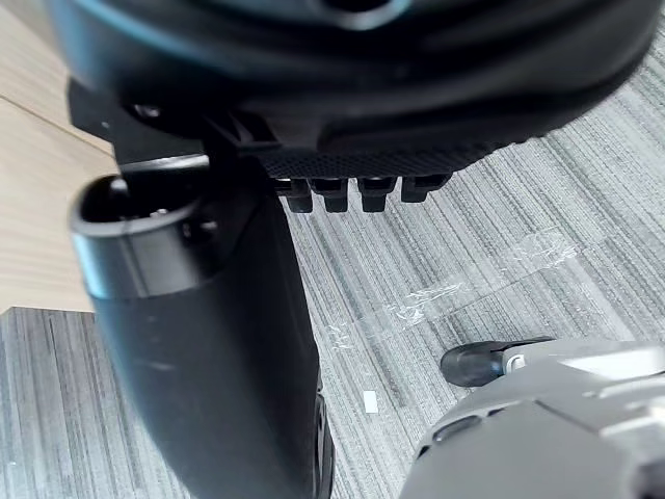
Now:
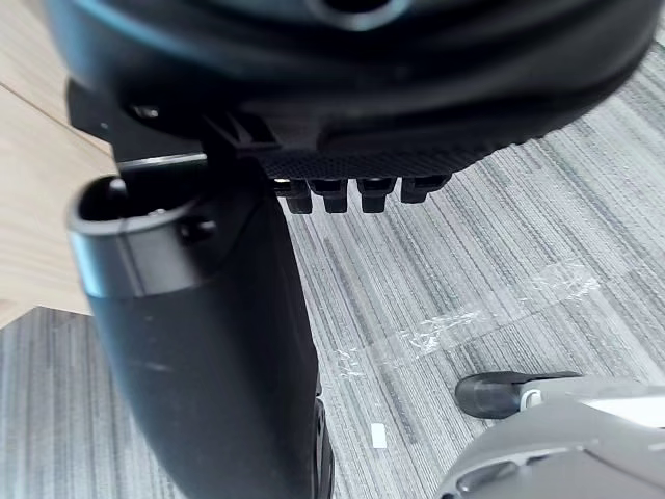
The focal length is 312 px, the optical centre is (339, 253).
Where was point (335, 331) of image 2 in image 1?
[325, 307]
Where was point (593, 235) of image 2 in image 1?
[572, 204]
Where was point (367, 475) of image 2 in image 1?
[361, 437]
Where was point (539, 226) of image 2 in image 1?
[520, 196]
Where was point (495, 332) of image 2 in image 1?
[476, 302]
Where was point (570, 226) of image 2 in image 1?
[550, 195]
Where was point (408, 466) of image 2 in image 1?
[398, 427]
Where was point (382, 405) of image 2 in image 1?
[373, 374]
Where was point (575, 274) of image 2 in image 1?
[553, 244]
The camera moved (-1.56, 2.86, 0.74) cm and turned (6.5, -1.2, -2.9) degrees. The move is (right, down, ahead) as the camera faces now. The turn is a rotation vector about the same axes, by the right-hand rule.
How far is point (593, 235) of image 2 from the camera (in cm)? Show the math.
Same point in image 1: (572, 204)
Lens distortion: small
Corrected for the turn = (572, 204) rotated by (-6.5, 1.2, 2.9) degrees = (581, 251)
Parallax in y = 251 − 235 = 16 px
Pixels from centre = 251 − 253 = -2 px
Depth = (focal length × move down − pixels from centre × move ahead) / parallax = (312 × 2.86 − (-2) × 0.74) / 16 = (892.32 − (-1.48)) / 16 = 893.8 / 16 = 55.9 cm
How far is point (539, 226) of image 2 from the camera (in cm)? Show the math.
Same point in image 1: (520, 196)
Lens distortion: small
Corrected for the turn = (520, 196) rotated by (-6.5, 1.2, 2.9) degrees = (528, 241)
Parallax in y = 241 − 226 = 15 px
Pixels from centre = 241 − 253 = -12 px
Depth = (focal length × move down − pixels from centre × move ahead) / parallax = (312 × 2.86 − (-12) × 0.74) / 15 = (892.32 − (-8.88)) / 15 = 901.2 / 15 = 60.1 cm
